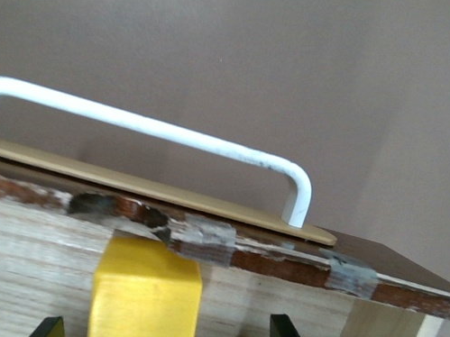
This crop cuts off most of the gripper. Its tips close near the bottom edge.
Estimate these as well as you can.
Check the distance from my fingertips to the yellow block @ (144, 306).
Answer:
About 15 millimeters.
